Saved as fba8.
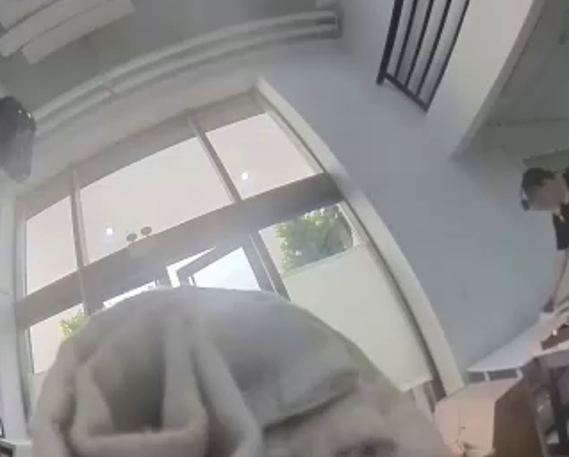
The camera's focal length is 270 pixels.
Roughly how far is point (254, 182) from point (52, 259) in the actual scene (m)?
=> 2.37 meters or so.
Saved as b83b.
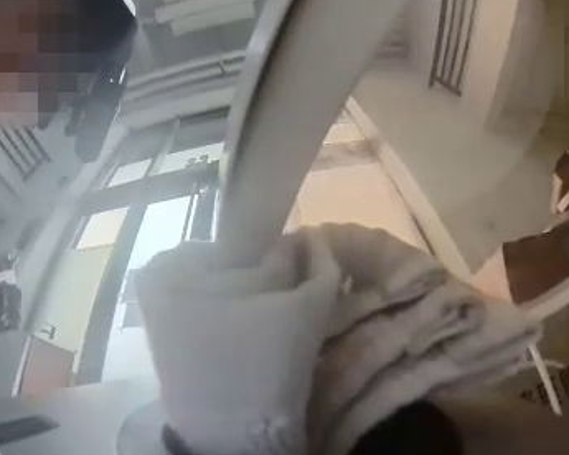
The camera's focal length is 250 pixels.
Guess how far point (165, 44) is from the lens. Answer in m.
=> Around 3.43 meters.
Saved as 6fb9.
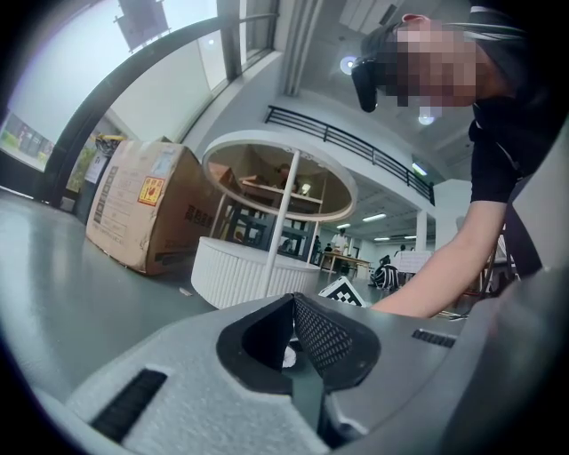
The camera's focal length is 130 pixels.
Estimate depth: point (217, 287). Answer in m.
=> I'd say 0.29 meters.
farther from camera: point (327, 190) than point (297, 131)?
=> No.
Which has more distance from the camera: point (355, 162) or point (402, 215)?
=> That would be point (402, 215).
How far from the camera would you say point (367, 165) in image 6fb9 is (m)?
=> Depth: 2.92 meters.
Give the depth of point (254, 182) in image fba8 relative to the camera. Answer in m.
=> Roughly 2.91 meters.
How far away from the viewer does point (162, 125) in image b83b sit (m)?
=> Maybe 3.93 meters.
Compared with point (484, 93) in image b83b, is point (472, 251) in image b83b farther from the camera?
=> No.
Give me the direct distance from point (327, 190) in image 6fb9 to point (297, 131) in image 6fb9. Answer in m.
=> I get 3.47 meters.
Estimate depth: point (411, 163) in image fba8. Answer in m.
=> It's 2.78 meters away.
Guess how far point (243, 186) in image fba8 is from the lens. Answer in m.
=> About 2.87 meters from the camera.
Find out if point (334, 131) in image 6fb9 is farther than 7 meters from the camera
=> No.
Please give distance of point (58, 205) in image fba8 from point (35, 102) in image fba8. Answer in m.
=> Just about 1.36 meters.
